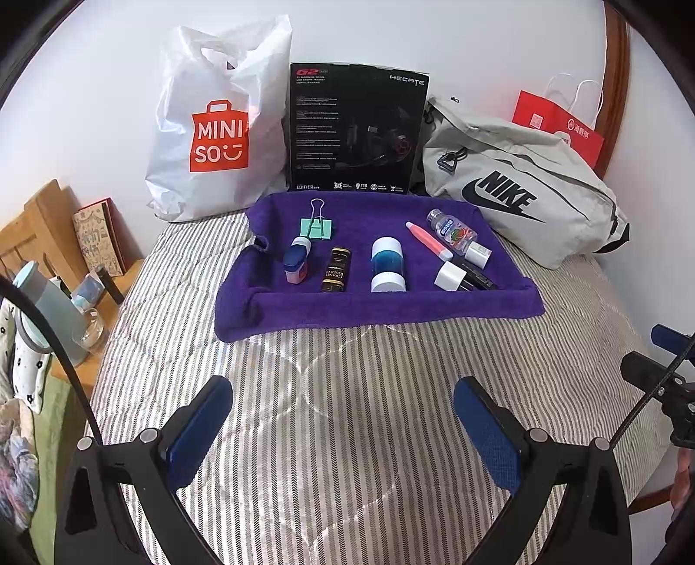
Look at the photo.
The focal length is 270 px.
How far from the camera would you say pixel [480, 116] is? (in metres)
0.31

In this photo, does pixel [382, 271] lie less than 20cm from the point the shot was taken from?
No

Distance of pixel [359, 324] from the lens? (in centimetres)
27

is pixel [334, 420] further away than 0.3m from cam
No

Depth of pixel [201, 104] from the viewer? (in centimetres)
24

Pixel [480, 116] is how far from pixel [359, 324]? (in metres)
0.38

